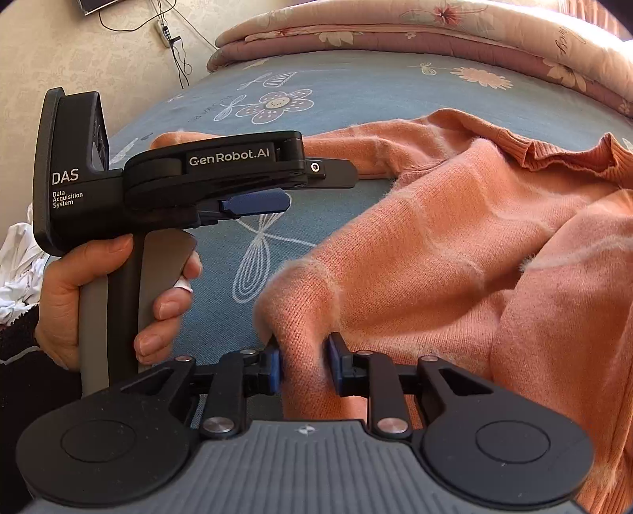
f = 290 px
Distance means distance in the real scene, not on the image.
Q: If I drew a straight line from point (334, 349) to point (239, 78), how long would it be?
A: 95.0 centimeters
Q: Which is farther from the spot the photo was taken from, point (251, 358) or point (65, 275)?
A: point (65, 275)
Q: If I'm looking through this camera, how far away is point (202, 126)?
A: 56.1 centimeters
